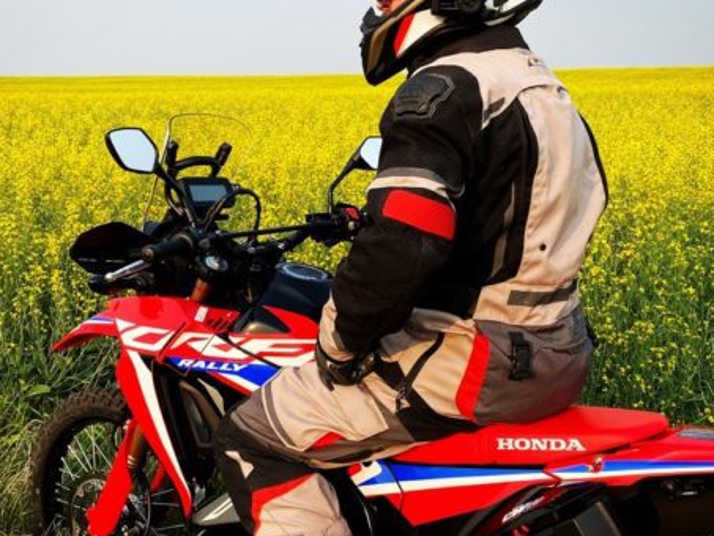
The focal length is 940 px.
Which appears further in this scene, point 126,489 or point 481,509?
point 126,489

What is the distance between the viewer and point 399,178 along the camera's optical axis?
205 cm

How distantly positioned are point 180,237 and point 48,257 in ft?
13.3

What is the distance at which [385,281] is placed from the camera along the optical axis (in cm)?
207

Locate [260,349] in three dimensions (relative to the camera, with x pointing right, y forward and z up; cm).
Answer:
(-28, 276, -24)

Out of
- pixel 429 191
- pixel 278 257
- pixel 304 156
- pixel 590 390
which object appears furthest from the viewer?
pixel 304 156

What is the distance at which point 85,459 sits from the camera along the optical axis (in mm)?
3805

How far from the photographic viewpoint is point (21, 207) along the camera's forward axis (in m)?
7.73

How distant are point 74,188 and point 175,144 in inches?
257

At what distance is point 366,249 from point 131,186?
714cm

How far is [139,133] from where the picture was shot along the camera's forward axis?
2.76m

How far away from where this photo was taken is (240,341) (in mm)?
2783

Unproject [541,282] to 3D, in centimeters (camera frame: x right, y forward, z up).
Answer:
(42, 217, -3)

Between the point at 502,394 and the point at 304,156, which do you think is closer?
the point at 502,394

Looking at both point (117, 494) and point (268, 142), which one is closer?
point (117, 494)

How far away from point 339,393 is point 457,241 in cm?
51

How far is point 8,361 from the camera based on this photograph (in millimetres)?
5253

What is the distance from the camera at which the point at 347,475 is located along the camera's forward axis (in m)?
2.58

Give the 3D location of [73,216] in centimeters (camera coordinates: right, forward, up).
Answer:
(-207, 687, 37)

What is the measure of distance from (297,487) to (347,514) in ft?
0.69

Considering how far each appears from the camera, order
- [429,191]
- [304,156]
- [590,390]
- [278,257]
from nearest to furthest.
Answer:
[429,191] < [278,257] < [590,390] < [304,156]

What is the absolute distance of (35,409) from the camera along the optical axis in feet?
16.6

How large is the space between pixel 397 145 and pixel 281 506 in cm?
102
